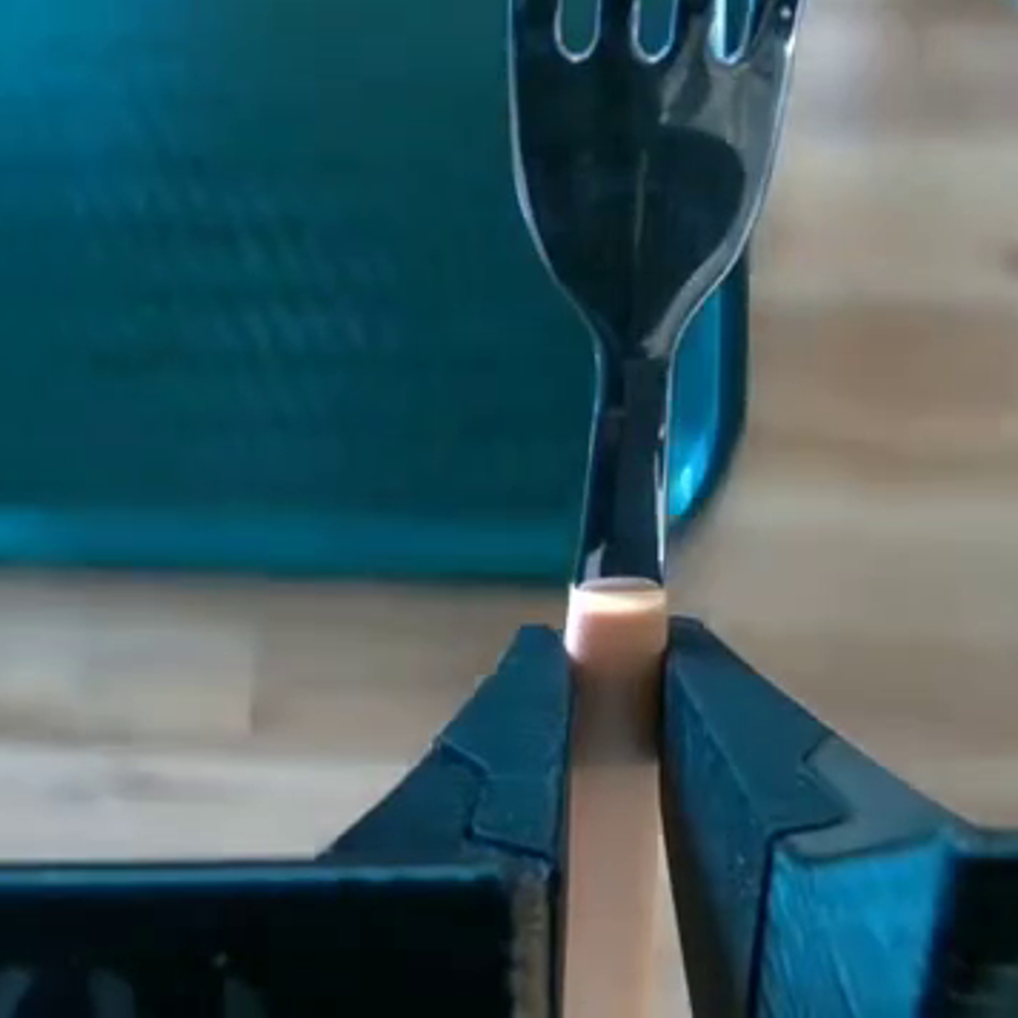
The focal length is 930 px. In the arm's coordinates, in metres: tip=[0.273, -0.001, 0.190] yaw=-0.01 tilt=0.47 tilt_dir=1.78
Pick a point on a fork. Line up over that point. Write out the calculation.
Fork: pixel (636, 161)
Spot straight below the gripper: (611, 617)
Gap right in the picture ≈ 0.004 m
Gap up in the picture ≈ 0.055 m
Picture right, in the arm's axes = (cos(yaw), sin(yaw)) = (cos(-0.01), sin(-0.01)) = (1.000, -0.010)
Picture up, in the arm's axes = (-sin(yaw), cos(yaw)) = (0.010, 1.000)
Move = gap right * picture right + gap up * picture up = 0.004 * (1.000, -0.010) + 0.055 * (0.010, 1.000) = (0.005, 0.055) m
Target = tip + move = (0.273, -0.001) + (0.005, 0.055) = (0.278, 0.054) m
Length of the move = sqrt(0.005^2 + 0.055^2) = 0.055 m
Lined up before the move (within 0.02 m)? 0.055 >= 0.02, so no
